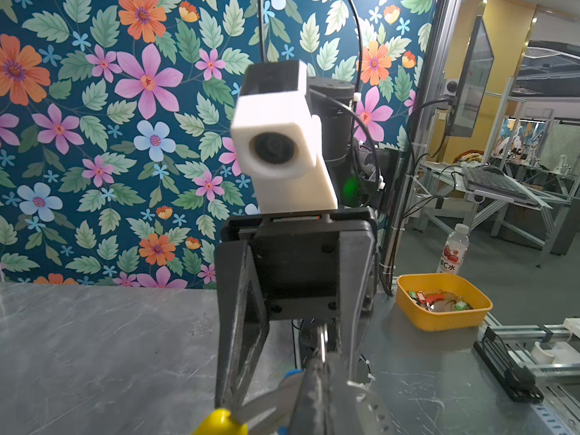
Operator: If you were moving the bottle at pixel 456,246 instead, would you move it left or right, as the camera sees it, to put it dead centre?
Robot: left
Operator: Relative to the bottle at pixel 456,246, is the camera's pointing error a rightward one?
Robot: no
Operator: If you cut the picture in two and binned the half with the yellow bin at pixel 431,322, which half, left or right, did you bin?
Robot: right
